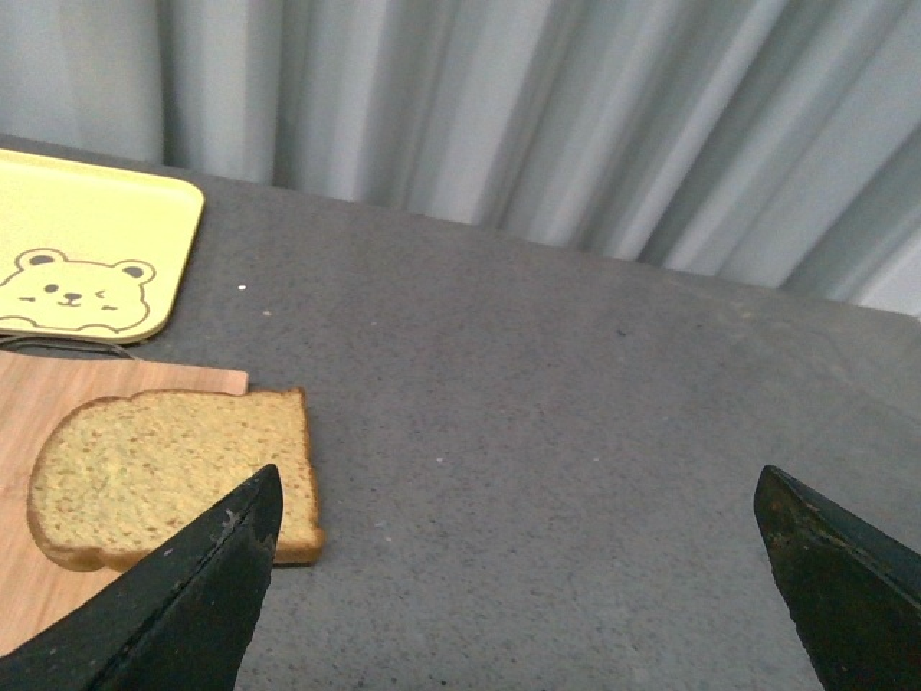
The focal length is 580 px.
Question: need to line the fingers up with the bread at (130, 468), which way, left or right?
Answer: left

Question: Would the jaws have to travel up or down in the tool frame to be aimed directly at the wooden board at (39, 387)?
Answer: down

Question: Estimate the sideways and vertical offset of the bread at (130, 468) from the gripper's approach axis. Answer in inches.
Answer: left: 7.6; down: 5.7

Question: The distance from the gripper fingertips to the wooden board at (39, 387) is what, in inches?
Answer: 14.6

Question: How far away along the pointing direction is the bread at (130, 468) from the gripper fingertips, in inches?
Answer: 6.5

